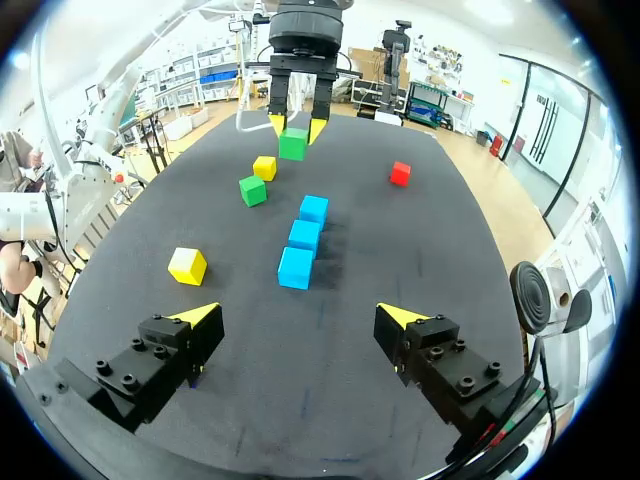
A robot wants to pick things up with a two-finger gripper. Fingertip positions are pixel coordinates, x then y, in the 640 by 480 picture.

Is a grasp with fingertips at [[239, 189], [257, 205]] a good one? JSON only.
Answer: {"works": true}

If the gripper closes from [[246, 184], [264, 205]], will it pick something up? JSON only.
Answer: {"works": true}

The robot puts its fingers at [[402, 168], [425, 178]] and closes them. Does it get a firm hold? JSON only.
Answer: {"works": false, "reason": "misses"}

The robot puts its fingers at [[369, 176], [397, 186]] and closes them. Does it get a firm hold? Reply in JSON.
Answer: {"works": false, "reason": "misses"}

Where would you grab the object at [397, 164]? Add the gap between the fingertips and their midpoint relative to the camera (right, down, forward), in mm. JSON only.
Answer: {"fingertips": [[386, 172], [412, 182]], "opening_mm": 52, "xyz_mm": [169, -100, 350]}

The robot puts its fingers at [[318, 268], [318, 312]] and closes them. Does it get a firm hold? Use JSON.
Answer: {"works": false, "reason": "finger_hits_object"}

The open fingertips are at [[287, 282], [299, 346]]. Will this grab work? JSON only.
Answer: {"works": false, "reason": "finger_hits_object"}

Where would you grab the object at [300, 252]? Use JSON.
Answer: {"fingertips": [[272, 269], [321, 276]]}

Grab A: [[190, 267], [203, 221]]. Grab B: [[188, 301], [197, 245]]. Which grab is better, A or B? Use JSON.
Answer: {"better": "B", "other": "finger_hits_object"}

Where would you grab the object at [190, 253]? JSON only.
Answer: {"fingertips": [[165, 270], [220, 271]]}

